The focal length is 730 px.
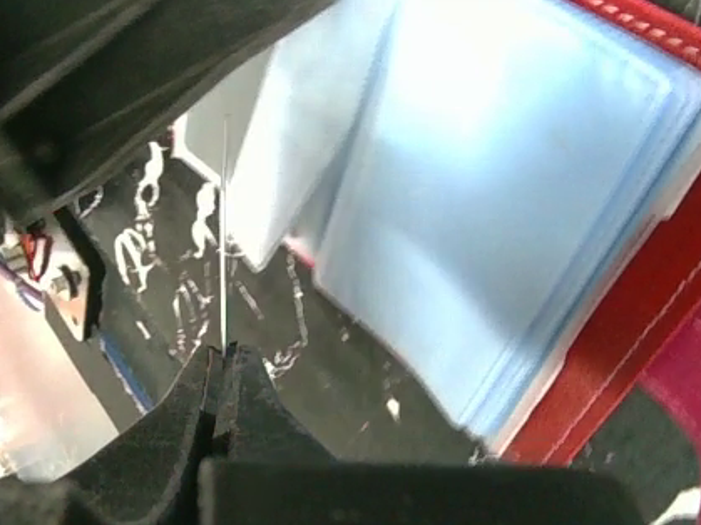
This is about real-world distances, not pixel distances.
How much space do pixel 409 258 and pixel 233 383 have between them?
0.072 meters

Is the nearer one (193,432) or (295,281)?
(193,432)

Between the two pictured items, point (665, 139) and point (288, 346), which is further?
point (288, 346)

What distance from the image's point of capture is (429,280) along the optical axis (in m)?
0.172

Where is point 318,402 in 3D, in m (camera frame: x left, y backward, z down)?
(0.011, -0.241, 0.046)

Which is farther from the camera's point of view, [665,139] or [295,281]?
[295,281]

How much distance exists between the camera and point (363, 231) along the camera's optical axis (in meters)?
0.184

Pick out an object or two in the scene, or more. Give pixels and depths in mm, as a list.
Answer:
- blue sleeves (491,203): 153 mm

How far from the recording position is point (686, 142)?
0.120 metres

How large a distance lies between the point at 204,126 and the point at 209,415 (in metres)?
0.141

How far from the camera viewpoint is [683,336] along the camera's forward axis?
0.139 metres

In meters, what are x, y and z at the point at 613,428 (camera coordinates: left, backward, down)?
(-0.055, -0.162, 0.036)

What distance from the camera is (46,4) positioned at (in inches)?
4.95

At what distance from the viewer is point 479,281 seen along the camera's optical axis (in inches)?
6.35

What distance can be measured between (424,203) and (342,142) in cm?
2.7

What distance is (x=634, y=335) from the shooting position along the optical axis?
0.141m

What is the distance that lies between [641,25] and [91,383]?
1.217 ft

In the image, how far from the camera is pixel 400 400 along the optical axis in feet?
0.688
